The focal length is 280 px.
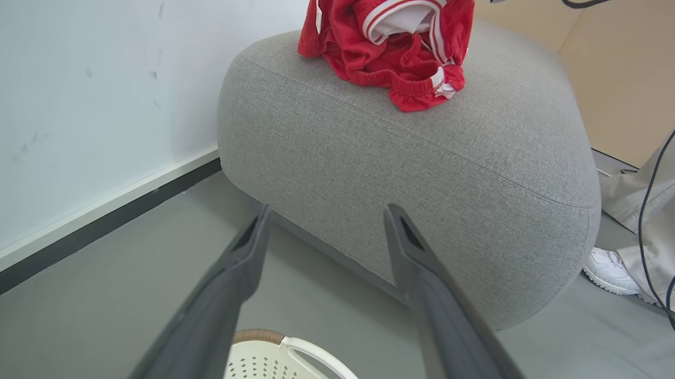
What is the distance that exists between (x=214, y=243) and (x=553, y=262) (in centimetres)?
51.3

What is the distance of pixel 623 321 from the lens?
56.2 centimetres

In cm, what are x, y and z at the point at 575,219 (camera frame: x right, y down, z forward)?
(25.4, 3.2, 29.5)

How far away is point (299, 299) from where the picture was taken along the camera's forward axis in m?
0.470

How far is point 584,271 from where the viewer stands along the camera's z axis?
2.131 feet

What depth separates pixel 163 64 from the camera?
44.3cm

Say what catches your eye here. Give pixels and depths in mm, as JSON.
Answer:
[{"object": "grey seat", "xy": [418, 156], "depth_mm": 329}, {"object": "dark baseboard", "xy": [70, 237], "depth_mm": 413}]

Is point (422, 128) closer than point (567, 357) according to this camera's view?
Yes

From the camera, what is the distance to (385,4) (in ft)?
1.008

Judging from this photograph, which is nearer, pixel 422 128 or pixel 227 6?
pixel 422 128

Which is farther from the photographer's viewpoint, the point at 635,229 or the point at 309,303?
the point at 635,229

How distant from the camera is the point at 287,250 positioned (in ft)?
1.761

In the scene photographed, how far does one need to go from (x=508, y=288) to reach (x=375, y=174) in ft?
0.681

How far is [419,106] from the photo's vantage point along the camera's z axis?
13.28 inches

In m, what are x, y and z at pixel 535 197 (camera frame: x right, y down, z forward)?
(0.211, 0.009, 0.299)

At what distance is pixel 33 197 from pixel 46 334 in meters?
0.190

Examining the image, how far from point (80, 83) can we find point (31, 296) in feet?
1.043

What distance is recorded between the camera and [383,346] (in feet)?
1.446
